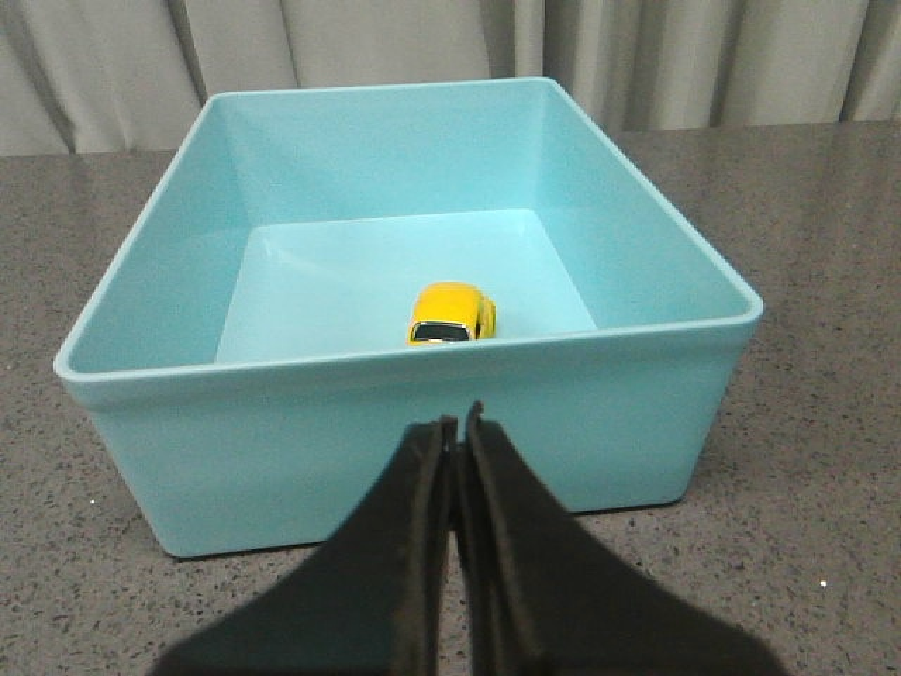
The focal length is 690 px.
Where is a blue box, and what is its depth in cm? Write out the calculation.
Pixel: (423, 402)
Edges: (64, 342), (731, 266)
Apparent size = √((731 − 64)² + (342 − 266)²) = 671 px
True size ≈ 24.0 cm
Depth = focal length × true size / apparent size = 690 × 24.0 / 671 = 24.7 cm
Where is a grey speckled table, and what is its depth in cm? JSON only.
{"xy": [817, 464], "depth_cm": 31.6}
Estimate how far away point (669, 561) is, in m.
0.274
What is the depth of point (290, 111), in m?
0.480
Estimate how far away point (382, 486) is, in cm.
9.5
